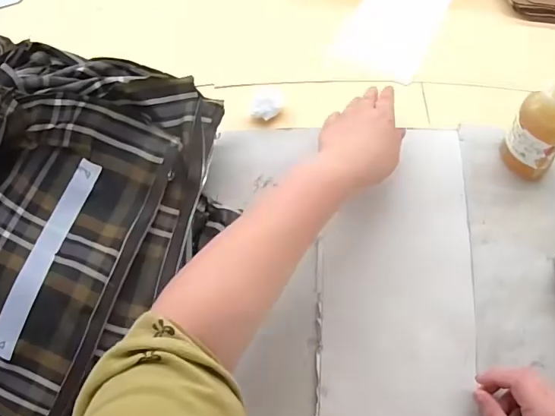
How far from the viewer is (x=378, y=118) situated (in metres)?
0.46

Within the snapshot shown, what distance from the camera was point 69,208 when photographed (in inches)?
16.96

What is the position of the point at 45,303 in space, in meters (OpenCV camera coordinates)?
(-0.211, 0.078, 0.381)

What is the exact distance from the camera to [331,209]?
0.39m

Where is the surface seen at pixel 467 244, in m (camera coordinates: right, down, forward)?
(0.199, 0.034, 0.465)

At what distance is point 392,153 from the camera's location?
17.37 inches

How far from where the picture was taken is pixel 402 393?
38.7 cm

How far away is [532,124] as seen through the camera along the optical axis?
0.45m

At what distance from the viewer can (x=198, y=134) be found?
0.51m

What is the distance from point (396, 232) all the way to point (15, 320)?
1.256ft

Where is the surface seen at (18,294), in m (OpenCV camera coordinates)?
(-0.231, 0.068, 0.368)

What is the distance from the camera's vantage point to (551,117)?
0.43m

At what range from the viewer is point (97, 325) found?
0.40 metres
